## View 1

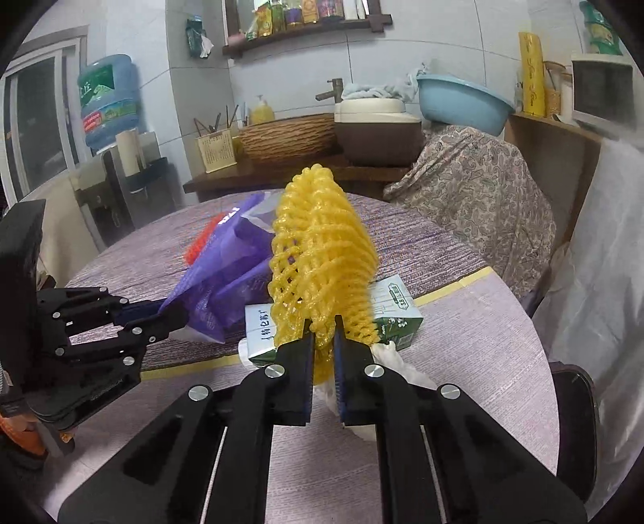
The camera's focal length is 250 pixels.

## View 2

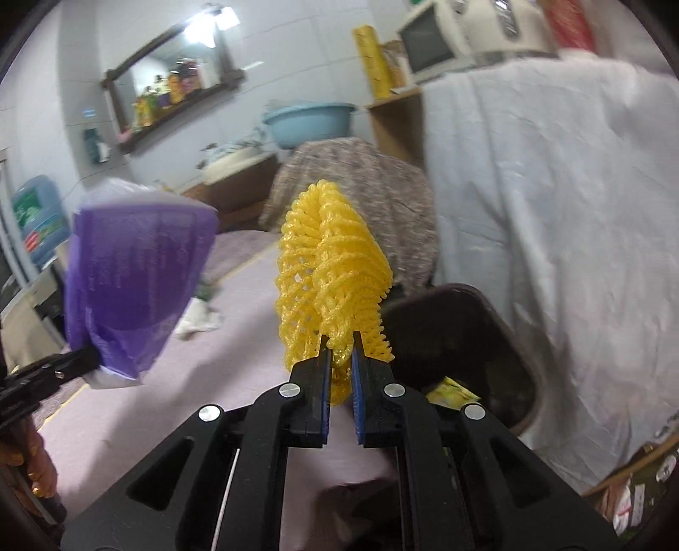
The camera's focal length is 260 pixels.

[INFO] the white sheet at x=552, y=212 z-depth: 247 mm
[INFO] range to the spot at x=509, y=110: 269 mm
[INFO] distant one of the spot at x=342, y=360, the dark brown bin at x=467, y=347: The dark brown bin at x=467, y=347
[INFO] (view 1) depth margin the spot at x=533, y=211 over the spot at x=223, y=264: 401 mm
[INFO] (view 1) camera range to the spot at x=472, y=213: 591 mm
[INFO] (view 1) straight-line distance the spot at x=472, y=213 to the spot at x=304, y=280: 658 mm
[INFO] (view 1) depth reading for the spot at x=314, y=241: 113 mm
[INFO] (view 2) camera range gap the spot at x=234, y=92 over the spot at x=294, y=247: 813 mm
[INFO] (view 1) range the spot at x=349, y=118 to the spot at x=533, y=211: 609 mm
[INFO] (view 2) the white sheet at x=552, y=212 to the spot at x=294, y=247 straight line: 326 mm
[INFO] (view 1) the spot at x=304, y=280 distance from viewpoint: 108 mm
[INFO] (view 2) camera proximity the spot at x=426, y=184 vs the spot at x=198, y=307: The spot at x=198, y=307
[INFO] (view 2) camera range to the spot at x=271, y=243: 435 mm
